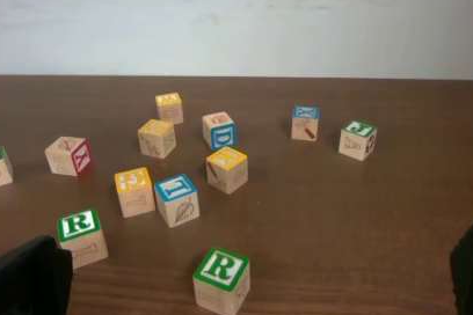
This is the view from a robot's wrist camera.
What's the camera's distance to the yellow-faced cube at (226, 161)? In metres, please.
0.369 metres.
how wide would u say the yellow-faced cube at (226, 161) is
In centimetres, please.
3.9 centimetres.
